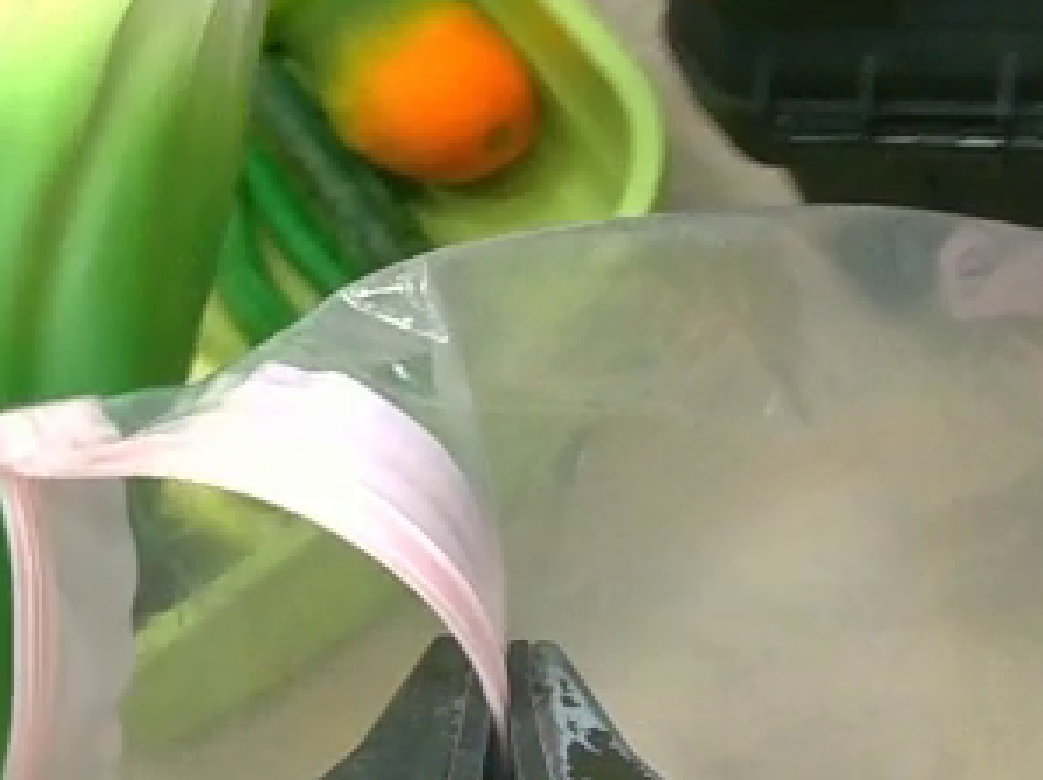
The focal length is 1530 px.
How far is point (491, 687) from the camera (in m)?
0.122
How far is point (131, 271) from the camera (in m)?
0.233
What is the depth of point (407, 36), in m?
0.510
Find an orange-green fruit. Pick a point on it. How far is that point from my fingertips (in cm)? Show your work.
Where the fingertips would meet: at (499, 670), depth: about 14.6 cm
Orange-green fruit: at (418, 68), depth: about 50.3 cm
Forward = object depth - fingertip depth = 50.3 - 14.6 = 35.7 cm
Right of the fingertips: about -3.3 cm
Down from the fingertips: about -11.1 cm
Distance = sqrt(forward^2 + right^2 + down^2) = sqrt(35.7^2 + (-3.3)^2 + (-11.1)^2) = 37.5 cm
